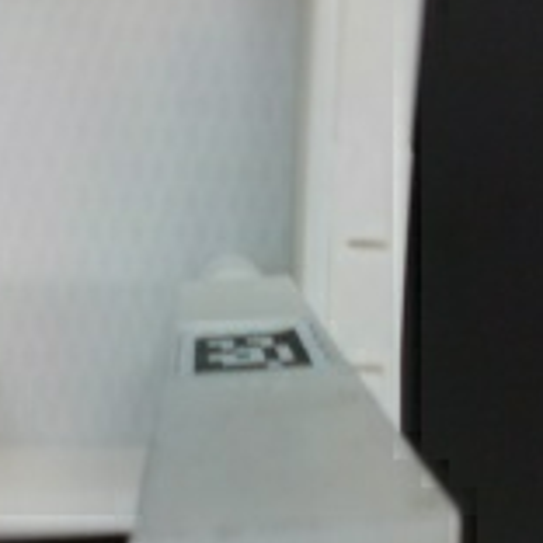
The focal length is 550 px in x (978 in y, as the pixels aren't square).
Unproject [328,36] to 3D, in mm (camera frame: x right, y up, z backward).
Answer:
(15, 35, -148)

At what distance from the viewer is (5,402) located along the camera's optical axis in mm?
169

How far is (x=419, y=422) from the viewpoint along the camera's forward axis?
0.611 ft

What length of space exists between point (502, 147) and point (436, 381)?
0.05m

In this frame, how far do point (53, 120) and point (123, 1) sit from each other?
0.096 ft

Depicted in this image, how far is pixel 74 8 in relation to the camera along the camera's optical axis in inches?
6.46

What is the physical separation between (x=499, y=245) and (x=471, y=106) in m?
0.03

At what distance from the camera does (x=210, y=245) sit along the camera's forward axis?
6.83 inches

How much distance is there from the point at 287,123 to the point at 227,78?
0.79 inches

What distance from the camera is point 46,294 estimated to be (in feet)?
0.55

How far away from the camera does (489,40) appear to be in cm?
18.1

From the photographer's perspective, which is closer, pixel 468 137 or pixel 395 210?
pixel 395 210

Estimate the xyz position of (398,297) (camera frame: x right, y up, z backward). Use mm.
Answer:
(35, -4, -153)

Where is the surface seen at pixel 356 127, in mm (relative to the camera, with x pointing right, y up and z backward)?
(23, 22, -150)

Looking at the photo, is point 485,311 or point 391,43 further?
point 485,311

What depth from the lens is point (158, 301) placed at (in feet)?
0.57

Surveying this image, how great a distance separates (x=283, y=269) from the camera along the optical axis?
0.574 feet

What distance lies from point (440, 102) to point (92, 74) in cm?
10.9

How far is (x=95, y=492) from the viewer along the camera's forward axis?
5.92 inches

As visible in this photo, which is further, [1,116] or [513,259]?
[513,259]

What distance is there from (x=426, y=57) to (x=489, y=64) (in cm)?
2.0
